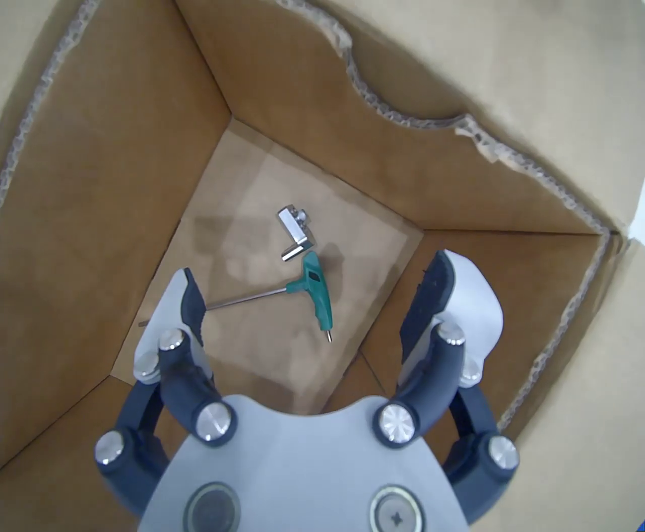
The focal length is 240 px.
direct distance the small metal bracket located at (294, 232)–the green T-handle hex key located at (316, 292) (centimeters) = 6
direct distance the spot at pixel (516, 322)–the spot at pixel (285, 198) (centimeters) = 19
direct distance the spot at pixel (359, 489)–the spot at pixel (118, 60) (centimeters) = 16
